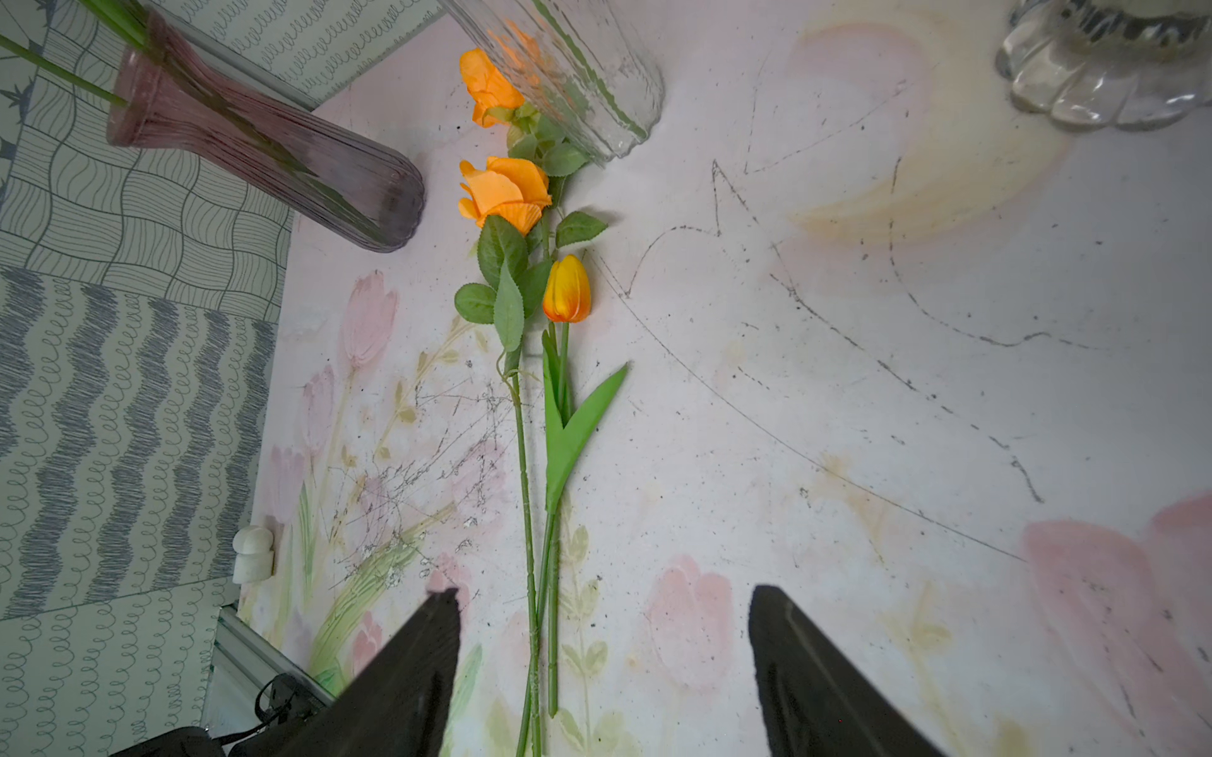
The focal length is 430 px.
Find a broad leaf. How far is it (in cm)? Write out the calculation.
Position in the image: (578, 227)
Edges: (556, 232), (602, 220)
Span in the image = sqrt((602 - 556)^2 + (232 - 220)^2) = 48 px
True span: about 3.7 cm
Depth = focal length * true span / span in the image = 430 * 3.7 / 48 = 33.1 cm
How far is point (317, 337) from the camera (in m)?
0.559
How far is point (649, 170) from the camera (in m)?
0.309
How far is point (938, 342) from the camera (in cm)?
20.5
